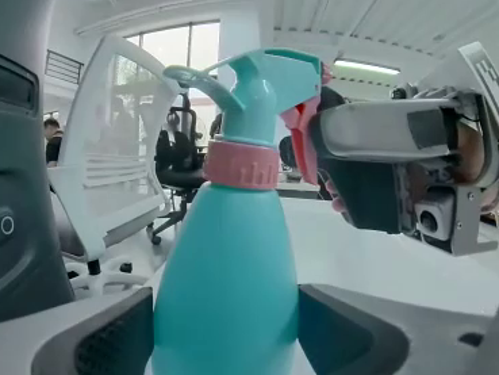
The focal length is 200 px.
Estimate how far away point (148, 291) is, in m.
0.07
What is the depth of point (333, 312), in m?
0.06
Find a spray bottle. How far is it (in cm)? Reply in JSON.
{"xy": [223, 255], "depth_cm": 6.4}
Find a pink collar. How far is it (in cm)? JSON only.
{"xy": [241, 168], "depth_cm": 6.6}
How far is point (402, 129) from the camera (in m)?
0.07
